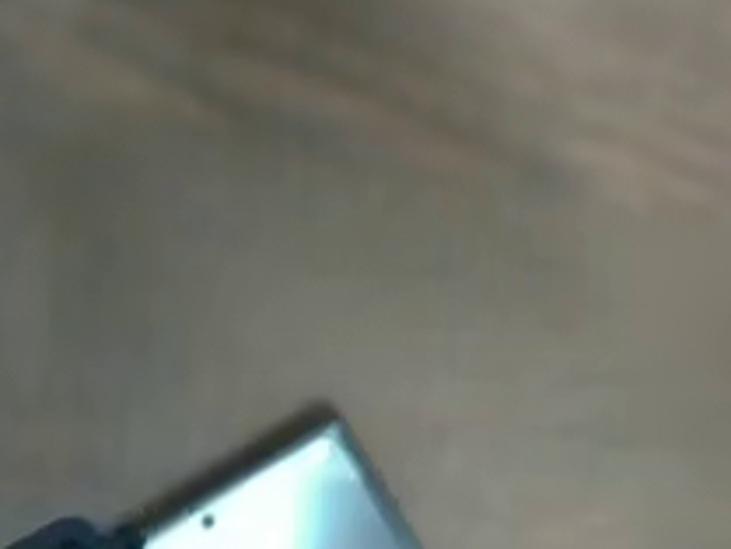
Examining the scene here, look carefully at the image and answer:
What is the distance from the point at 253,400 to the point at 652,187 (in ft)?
0.46

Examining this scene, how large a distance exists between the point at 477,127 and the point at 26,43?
124 mm

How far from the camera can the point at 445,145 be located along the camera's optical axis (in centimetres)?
34.4

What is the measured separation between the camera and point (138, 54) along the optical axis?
1.071 ft

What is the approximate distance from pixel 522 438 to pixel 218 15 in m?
0.15

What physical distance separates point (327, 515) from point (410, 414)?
0.118 ft

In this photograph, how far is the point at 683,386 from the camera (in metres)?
0.35

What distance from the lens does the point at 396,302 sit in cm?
33.1

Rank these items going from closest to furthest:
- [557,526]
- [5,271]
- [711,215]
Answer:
1. [5,271]
2. [557,526]
3. [711,215]

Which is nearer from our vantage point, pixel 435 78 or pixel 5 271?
pixel 5 271

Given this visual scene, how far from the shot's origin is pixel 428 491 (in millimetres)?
323

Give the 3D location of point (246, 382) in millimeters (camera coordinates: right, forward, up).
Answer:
(-29, 317, -28)

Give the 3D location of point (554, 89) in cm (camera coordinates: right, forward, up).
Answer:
(6.0, 35.7, 5.9)

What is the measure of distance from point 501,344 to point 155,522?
10.3 centimetres

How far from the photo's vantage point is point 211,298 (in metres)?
0.32

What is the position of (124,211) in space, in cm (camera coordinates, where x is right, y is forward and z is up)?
(-6.0, 31.7, 1.7)

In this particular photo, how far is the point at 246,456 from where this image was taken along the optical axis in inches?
12.35

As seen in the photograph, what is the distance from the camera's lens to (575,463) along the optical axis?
0.34 meters

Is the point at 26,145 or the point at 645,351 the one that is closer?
the point at 26,145

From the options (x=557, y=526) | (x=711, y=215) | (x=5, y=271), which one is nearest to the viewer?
(x=5, y=271)

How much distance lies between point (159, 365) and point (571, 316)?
117 mm

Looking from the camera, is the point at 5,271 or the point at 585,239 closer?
the point at 5,271

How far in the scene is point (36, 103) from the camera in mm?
317
